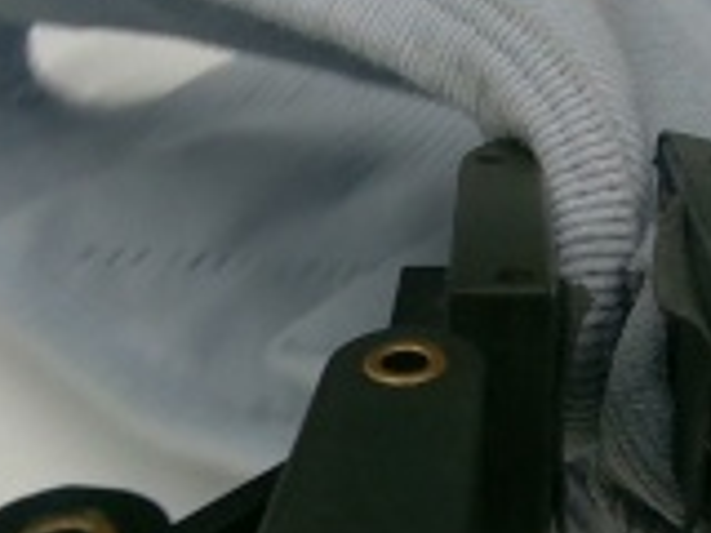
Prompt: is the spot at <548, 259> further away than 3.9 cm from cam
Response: Yes.

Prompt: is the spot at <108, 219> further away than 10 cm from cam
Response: Yes.

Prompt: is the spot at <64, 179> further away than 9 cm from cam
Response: Yes.

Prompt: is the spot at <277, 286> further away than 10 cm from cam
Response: Yes.

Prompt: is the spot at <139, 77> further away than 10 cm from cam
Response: Yes.

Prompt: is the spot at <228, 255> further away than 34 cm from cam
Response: No.

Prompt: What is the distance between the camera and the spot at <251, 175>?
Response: The distance between the lens and the spot at <251, 175> is 20.3 cm.

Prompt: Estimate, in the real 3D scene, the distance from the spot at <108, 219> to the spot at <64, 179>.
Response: The distance from the spot at <108, 219> to the spot at <64, 179> is 1.6 cm.

